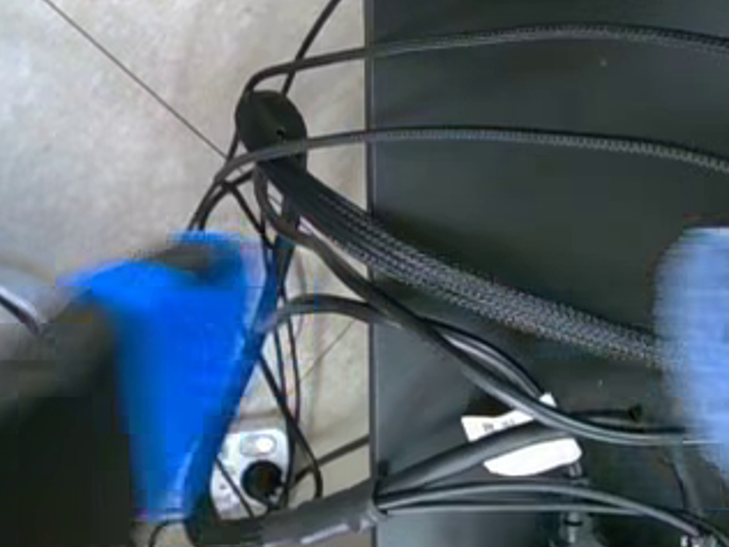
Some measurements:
Q1. The surface at (x=432, y=488) vs the surface at (x=72, y=220): is the first one farther from the camera? (yes/no)
A1. No

Q2. How far are the surface at (x=441, y=490) and the surface at (x=107, y=255) from each other? In cm, please. Answer in a sentence.
A2. My estimate is 57.2 cm.

Q3. Has the surface at (x=107, y=255) got more than 100 cm of space between it and the camera? (yes/no)
A3. No

Q4. Checking: how far is the surface at (x=351, y=511) from my camera right now? In cm, please. Answer in a sentence.
A4. It's about 34.6 cm away.

Q5. Which of the surface at (x=164, y=116) and the surface at (x=275, y=158) is at the front, depth-wise? Answer in a sentence.
A5. It looks like the surface at (x=275, y=158) is nearer.

Q6. Estimate the camera's range to the surface at (x=441, y=490). In cm, please. Answer in a sentence.
A6. Its depth is about 33.4 cm.

Q7. How far is the surface at (x=72, y=220) located from the surface at (x=275, y=158)? In cm, please. Answer in a sentence.
A7. That's roughly 52.7 cm.

